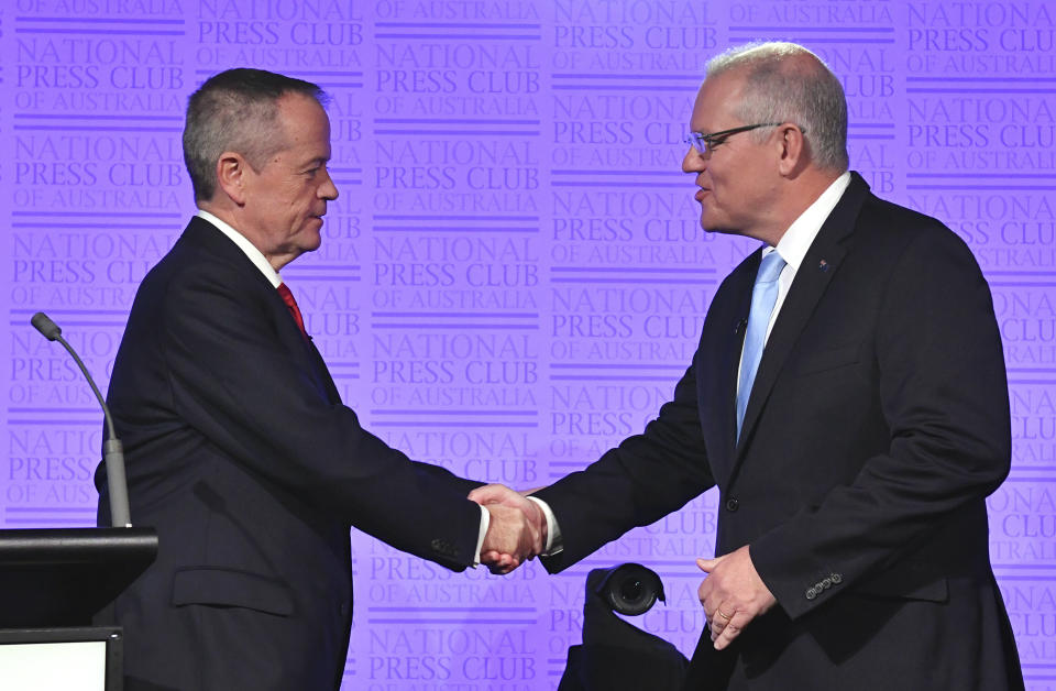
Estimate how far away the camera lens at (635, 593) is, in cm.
560.2
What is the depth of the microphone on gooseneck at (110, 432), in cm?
438.7
